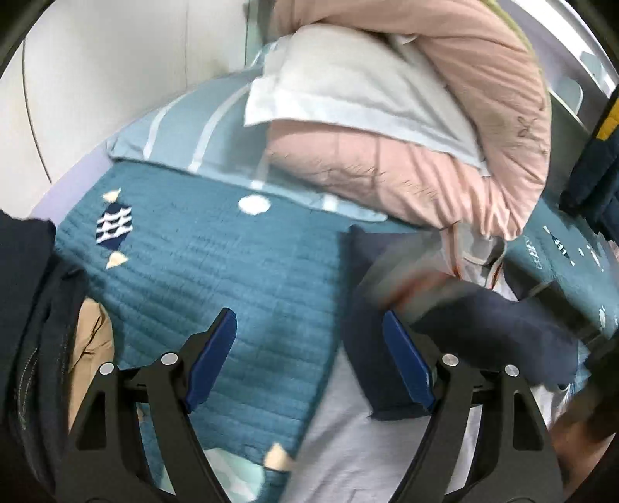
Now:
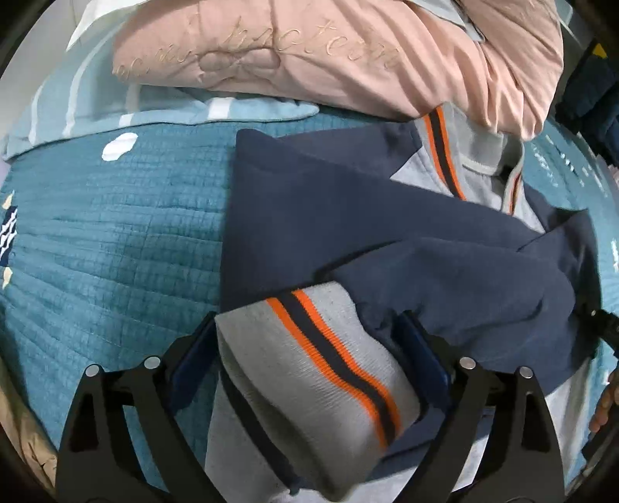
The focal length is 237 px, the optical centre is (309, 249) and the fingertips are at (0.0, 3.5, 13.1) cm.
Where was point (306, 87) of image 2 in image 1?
[385, 205]
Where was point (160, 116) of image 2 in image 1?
[287, 193]
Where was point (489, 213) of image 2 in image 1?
[477, 288]
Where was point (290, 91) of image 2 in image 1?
[374, 204]
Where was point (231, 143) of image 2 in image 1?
[341, 230]
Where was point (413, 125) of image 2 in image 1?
[439, 234]
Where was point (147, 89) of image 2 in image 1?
[278, 169]
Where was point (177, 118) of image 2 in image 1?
[300, 199]
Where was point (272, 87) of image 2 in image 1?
[365, 199]
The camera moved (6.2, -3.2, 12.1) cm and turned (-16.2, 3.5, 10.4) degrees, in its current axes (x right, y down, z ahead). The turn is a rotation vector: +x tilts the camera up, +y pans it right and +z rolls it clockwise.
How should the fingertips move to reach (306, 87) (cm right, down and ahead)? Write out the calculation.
Same point in image 1: (385, 205)
Lens distortion: too large to triangulate
Estimated depth ≈ 14.5 cm
Right of the camera ≈ -0.2 cm
Down from the camera ≈ -11.9 cm
From the fingertips = (right, down, depth) − fingertips = (-0.2, -11.9, 14.5) − (0.0, 3.5, 13.1) = (-0.2, -15.4, 1.4) cm
Would the fingertips close on that exact spot? no
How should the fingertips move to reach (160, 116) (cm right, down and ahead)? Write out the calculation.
Same point in image 1: (287, 193)
Lens distortion: too large to triangulate
Estimated depth ≈ 15.1 cm
Right of the camera ≈ -12.9 cm
Down from the camera ≈ -11.6 cm
From the fingertips = (right, down, depth) − fingertips = (-12.9, -11.6, 15.1) − (0.0, 3.5, 13.1) = (-12.9, -15.1, 2.0) cm
Would the fingertips close on that exact spot? no
